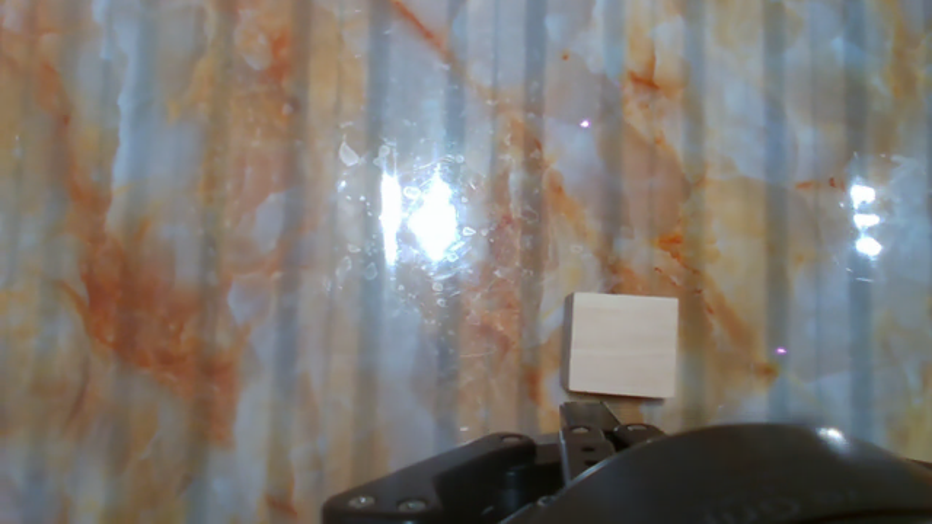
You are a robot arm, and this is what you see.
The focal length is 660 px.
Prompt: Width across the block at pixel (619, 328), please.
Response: 5.4 cm

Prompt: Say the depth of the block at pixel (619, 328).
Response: 32.0 cm

